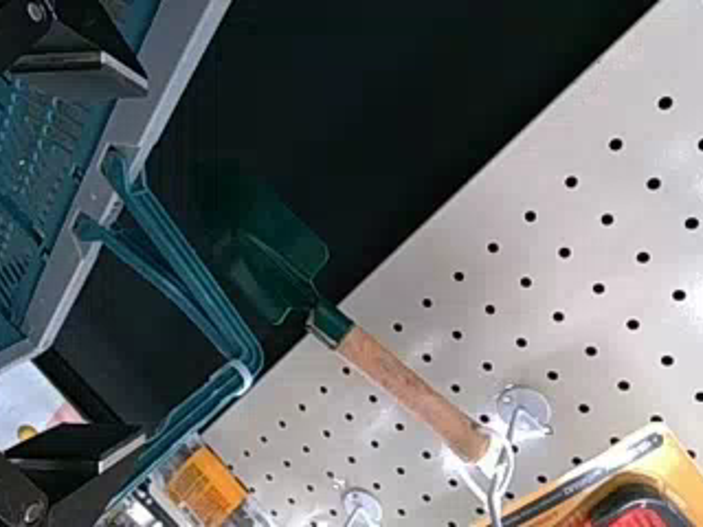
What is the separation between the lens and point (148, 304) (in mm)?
426

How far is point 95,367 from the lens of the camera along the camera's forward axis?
48.4 cm

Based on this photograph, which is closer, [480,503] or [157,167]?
[480,503]

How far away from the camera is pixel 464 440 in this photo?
227 mm

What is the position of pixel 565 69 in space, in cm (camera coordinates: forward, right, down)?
(26.6, 12.3, -11.2)

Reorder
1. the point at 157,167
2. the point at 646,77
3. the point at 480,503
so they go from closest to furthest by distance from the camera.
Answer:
the point at 646,77, the point at 480,503, the point at 157,167

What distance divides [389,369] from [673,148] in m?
0.185

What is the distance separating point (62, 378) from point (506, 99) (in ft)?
1.640

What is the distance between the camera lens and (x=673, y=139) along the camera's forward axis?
9.28 inches

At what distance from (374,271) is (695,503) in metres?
0.224

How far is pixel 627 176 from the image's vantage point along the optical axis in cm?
24.8

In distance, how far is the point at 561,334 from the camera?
0.287 meters

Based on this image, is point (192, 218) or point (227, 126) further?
point (192, 218)

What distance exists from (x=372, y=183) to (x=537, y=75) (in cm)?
12.3

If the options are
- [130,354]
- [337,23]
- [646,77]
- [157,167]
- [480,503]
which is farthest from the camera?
[130,354]

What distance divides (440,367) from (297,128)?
0.642ft

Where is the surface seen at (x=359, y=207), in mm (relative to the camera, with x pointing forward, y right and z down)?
(337, 6, -40)

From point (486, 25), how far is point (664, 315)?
0.647 ft

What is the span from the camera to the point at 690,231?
0.244 m

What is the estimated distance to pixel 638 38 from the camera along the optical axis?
9.02 inches

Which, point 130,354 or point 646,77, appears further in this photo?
point 130,354

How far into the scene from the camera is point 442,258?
0.302 m

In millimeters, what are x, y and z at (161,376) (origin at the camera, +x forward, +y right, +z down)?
(450, -177, 106)
